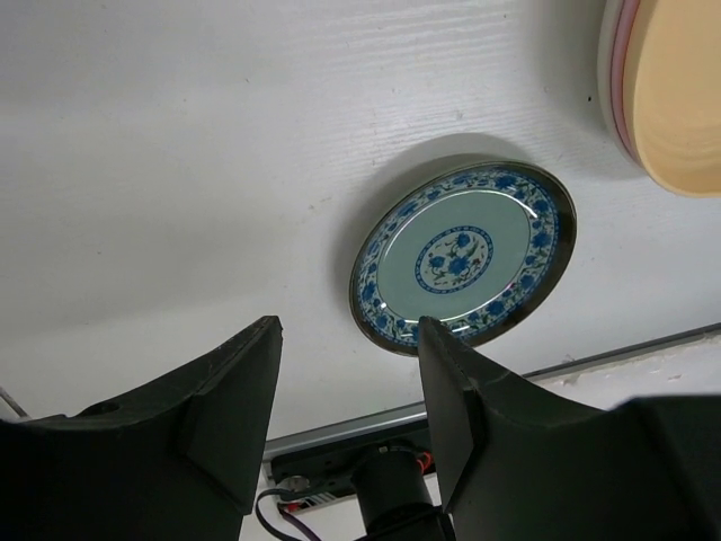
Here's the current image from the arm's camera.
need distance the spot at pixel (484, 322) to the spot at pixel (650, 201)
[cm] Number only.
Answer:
14.0
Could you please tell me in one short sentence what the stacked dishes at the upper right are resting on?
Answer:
The stacked dishes are resting on a white tabletop.
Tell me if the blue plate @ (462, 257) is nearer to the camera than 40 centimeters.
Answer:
yes
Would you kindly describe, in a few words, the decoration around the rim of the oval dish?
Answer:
Blue floral pattern
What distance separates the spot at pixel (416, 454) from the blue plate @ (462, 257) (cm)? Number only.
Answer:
23.0
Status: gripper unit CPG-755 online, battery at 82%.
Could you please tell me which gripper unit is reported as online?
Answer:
The gripper unit reported as online is CPG-755.
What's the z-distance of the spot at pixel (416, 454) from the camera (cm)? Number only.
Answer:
42.3
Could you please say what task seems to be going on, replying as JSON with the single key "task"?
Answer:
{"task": "picking up or placing a dish with a gripper"}
